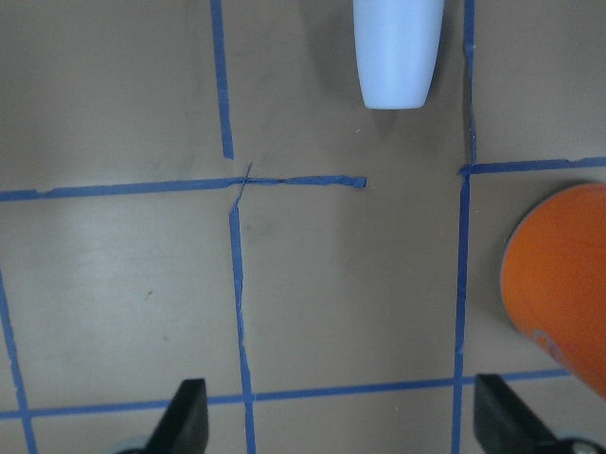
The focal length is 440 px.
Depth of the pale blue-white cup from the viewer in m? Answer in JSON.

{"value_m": 0.356}

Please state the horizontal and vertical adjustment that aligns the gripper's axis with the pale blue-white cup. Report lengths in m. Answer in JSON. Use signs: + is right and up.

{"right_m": 0.060, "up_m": 0.197}

